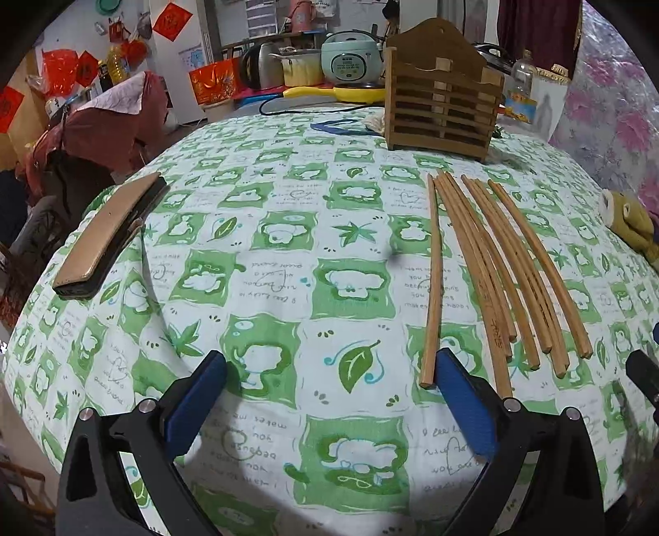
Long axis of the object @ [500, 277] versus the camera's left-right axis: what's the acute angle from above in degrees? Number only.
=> 80
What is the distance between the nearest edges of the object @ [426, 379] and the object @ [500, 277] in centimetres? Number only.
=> 1.1
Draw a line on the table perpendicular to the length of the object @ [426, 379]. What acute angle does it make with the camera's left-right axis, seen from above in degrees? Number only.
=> 16
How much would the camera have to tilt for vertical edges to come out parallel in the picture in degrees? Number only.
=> 47
